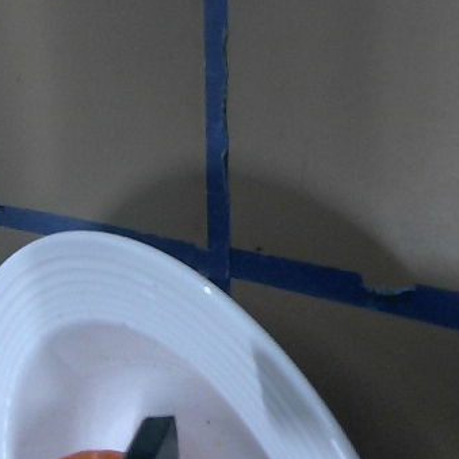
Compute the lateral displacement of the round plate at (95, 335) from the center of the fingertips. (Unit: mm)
83 mm left
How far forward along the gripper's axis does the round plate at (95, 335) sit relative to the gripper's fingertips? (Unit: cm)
4.7 cm
